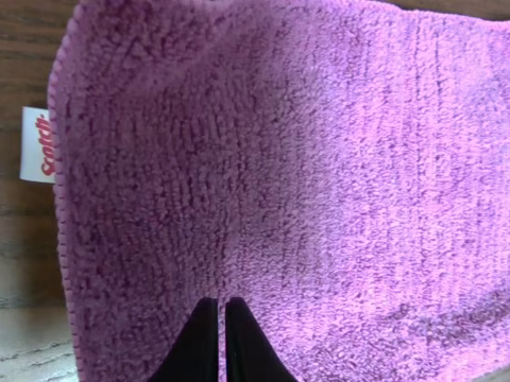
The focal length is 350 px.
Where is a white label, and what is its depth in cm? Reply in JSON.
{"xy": [36, 143], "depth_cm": 9.8}
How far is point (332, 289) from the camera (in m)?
0.133
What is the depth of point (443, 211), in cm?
15.1
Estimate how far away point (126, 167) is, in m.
0.106
